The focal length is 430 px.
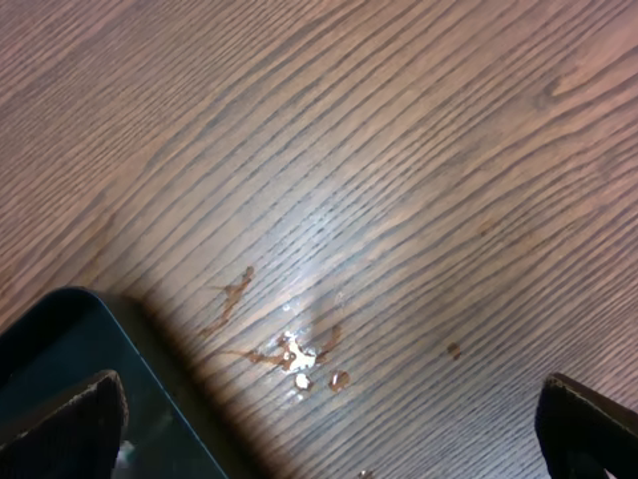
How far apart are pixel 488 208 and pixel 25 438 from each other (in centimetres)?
22.7

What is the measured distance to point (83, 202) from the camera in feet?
0.892

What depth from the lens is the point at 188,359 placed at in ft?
0.840

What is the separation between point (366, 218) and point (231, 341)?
0.347 feet

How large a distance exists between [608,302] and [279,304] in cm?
18.0

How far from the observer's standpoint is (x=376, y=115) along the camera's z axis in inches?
9.85

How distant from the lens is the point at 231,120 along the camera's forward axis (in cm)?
26.2

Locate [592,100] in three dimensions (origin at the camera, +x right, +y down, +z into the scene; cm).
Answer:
(15.2, -7.7, 23.4)

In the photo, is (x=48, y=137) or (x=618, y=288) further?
(x=48, y=137)

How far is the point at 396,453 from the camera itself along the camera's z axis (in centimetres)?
23.7

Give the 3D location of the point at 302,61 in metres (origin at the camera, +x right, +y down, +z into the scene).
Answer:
(-0.010, -0.107, 0.259)

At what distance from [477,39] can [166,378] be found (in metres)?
0.256

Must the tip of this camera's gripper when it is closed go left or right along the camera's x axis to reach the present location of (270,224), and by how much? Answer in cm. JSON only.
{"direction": "left", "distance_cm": 3.0}

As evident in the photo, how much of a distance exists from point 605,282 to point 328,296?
150mm

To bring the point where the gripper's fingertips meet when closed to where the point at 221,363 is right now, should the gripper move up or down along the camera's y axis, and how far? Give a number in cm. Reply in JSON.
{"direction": "down", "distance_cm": 3.8}

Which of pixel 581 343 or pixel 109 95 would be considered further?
pixel 109 95

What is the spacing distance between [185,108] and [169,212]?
6.5 cm

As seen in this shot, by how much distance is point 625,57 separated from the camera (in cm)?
23.3

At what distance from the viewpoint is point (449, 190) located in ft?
0.794

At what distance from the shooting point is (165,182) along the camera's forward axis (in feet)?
0.870

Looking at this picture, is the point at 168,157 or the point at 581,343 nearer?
the point at 581,343

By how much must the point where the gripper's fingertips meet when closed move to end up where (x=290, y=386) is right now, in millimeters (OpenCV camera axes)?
(-18, 49, 152)

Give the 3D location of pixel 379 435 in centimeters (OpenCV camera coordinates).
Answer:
(3.4, 10.9, 23.8)

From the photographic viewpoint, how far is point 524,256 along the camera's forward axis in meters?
0.234

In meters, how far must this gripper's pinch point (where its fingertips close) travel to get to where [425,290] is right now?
0.157
